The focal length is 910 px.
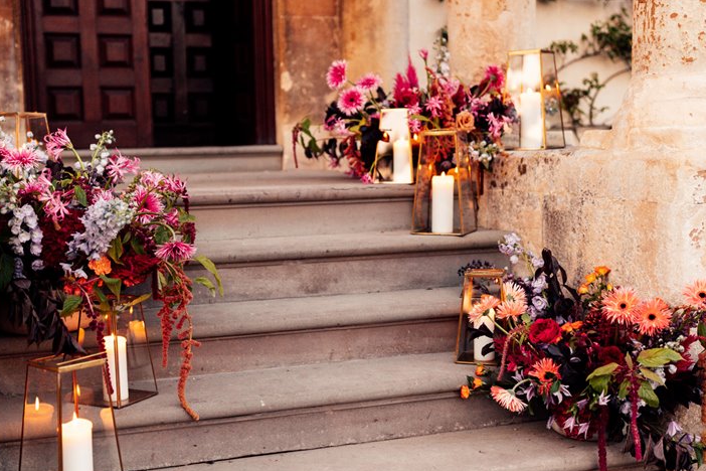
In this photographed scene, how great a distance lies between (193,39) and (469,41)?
302cm

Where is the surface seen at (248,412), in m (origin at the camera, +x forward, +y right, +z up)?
(2.70, -0.31, -0.53)

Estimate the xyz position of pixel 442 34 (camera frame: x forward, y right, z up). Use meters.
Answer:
(6.30, 0.61, 1.37)

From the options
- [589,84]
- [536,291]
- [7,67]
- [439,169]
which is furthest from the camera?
[589,84]

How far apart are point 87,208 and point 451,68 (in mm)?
2348

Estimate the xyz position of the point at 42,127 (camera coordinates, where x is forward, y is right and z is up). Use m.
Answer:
(3.61, -1.24, 0.43)

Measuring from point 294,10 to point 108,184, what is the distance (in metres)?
3.50

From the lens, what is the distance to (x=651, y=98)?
305 cm

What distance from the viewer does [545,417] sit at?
3042mm

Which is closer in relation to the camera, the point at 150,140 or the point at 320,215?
the point at 320,215

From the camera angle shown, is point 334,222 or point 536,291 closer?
point 536,291

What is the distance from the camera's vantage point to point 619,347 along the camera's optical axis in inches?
109

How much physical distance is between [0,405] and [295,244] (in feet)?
4.22

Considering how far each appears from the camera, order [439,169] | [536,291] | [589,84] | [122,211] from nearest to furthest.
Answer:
[122,211] < [536,291] < [439,169] < [589,84]

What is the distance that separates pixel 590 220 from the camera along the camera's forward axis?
10.4 ft

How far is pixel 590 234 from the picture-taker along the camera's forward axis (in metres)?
3.17

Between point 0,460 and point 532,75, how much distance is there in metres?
2.63

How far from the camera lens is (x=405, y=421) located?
2.93m

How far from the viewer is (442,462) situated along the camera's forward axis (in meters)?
2.69

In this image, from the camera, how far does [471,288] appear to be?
10.4 feet

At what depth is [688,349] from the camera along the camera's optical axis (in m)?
2.74

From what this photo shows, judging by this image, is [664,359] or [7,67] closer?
[664,359]

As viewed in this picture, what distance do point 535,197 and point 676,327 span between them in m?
0.97
